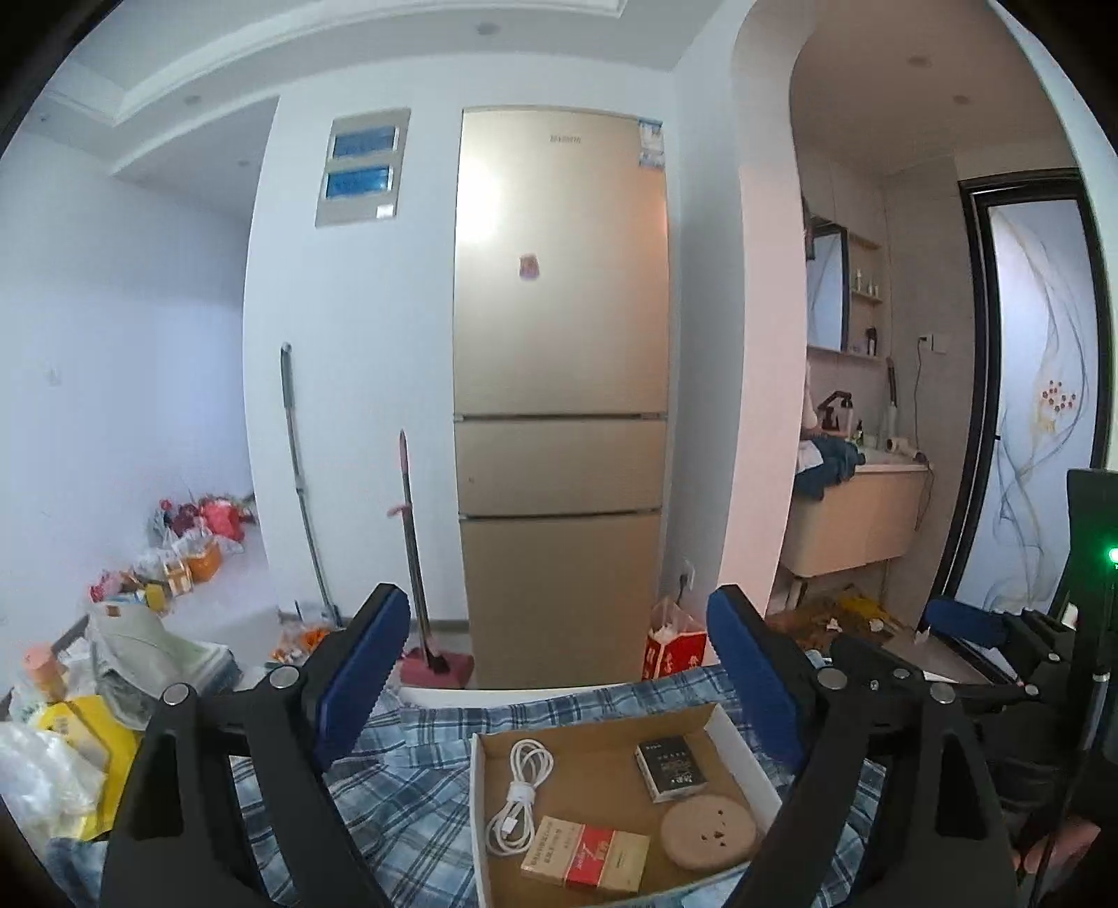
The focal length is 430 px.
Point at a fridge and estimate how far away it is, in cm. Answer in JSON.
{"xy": [560, 237], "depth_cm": 89.9}
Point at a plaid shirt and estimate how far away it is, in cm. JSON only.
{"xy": [402, 789], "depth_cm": 28.4}
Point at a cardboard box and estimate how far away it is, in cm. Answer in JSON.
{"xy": [595, 786], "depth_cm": 30.9}
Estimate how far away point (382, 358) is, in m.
1.39
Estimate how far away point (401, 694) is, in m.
0.42
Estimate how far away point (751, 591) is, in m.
1.31
